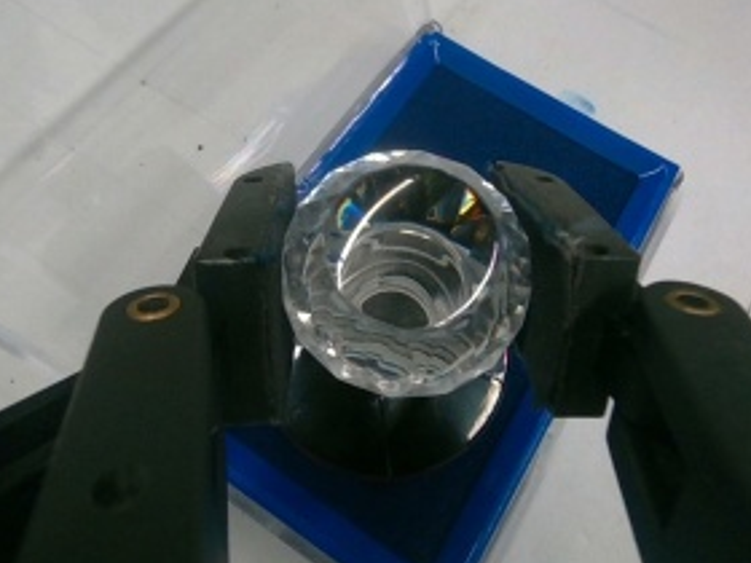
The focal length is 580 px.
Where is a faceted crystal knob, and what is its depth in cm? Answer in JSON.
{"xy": [406, 258], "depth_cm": 9.8}
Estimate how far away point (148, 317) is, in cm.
7.5
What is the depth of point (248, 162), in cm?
17.0
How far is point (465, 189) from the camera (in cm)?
9.7
